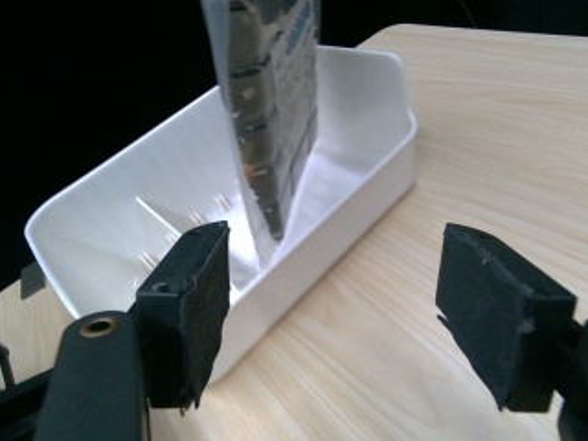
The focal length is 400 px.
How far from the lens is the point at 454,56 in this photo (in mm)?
412

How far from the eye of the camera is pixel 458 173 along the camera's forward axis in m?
0.290

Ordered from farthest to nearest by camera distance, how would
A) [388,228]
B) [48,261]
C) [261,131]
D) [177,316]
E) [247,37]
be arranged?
[388,228] → [48,261] → [261,131] → [247,37] → [177,316]

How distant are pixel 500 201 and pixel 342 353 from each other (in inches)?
5.65

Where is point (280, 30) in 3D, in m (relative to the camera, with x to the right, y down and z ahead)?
(-0.006, -0.089, 0.186)

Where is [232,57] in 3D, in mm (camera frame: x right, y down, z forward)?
(-25, -65, 160)

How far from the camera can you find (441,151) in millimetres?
313

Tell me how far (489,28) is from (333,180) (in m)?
1.177

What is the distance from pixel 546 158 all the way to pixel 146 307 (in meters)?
0.292

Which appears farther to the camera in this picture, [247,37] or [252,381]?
[252,381]

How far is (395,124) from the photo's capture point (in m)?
0.288

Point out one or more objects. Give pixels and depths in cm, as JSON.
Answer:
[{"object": "packet", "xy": [274, 101], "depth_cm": 19.1}, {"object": "bin", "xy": [135, 195], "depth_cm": 29.3}]

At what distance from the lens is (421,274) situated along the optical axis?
9.41 inches

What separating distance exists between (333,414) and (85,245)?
0.648ft

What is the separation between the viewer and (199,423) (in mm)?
220

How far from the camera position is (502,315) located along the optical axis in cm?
7.4

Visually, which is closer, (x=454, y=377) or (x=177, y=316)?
(x=177, y=316)

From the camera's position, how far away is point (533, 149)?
0.283 meters
